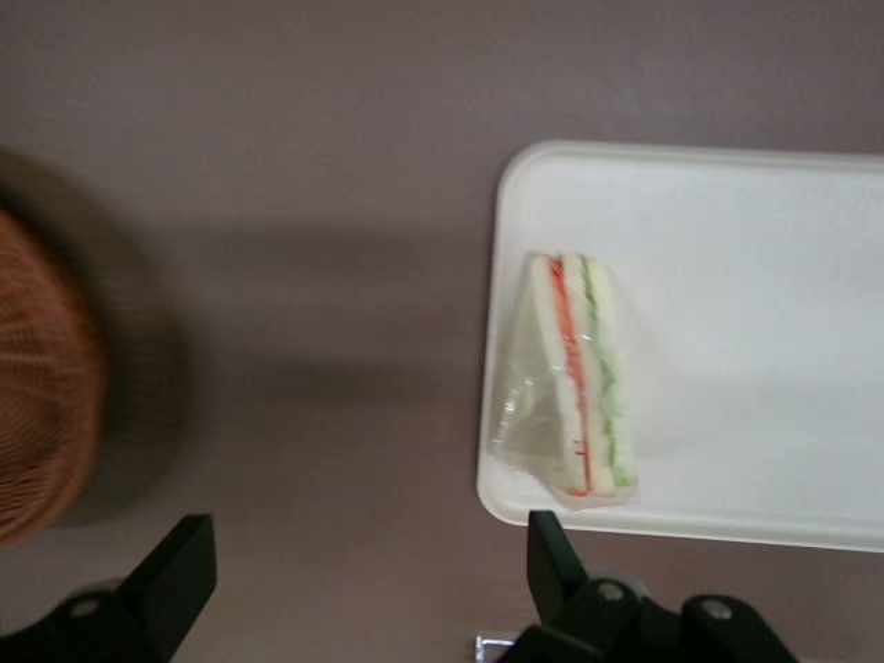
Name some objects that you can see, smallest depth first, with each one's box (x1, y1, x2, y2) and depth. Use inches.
1. clear plastic object: [492, 254, 637, 510]; 11.6 in
2. white tray: [478, 142, 884, 551]; 13.6 in
3. brown wicker basket: [0, 209, 106, 548]; 14.8 in

